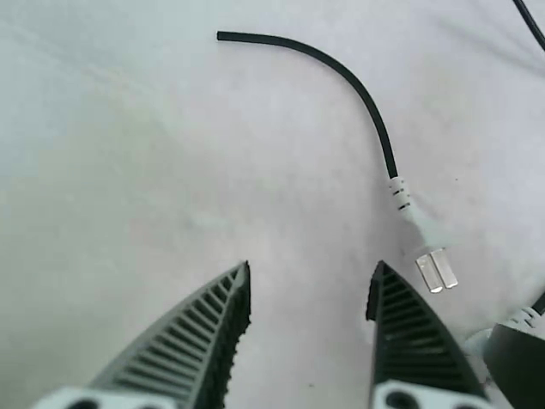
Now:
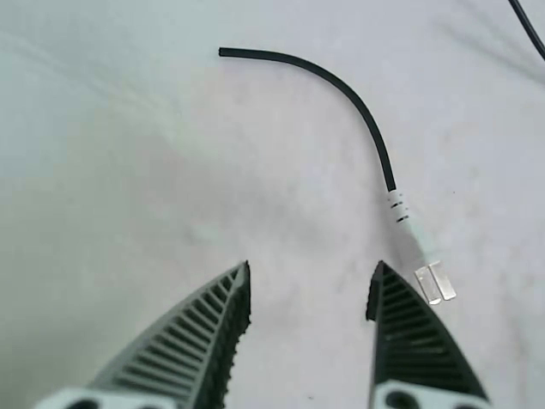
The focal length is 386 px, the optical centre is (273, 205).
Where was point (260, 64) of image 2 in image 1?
[258, 48]
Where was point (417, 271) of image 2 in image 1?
[418, 260]
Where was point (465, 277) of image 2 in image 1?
[467, 264]
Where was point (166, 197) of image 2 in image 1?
[165, 187]
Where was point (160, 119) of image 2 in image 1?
[156, 107]
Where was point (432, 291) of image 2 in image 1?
[433, 280]
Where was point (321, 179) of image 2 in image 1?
[321, 167]
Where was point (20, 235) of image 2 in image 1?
[16, 226]
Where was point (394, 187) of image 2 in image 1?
[396, 174]
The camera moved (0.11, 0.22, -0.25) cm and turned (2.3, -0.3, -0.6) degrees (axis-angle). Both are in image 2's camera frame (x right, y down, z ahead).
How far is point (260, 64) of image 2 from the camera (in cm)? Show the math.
In image 1: (258, 48)
Lens distortion: small
Corrected for the turn = (258, 48) rotated by (-2.3, 0.3, 0.6) degrees = (262, 66)
Shift in x = 262 − 260 = 2 px, too small to triangulate
Depth by eye ≈ 20.1 cm
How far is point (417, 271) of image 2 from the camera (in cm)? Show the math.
In image 1: (418, 260)
Lens distortion: small
Corrected for the turn = (418, 260) rotated by (-2.3, 0.3, 0.6) degrees = (421, 278)
Shift in y = 278 − 271 = 7 px, too small to triangulate
Depth by eye ≈ 17.1 cm
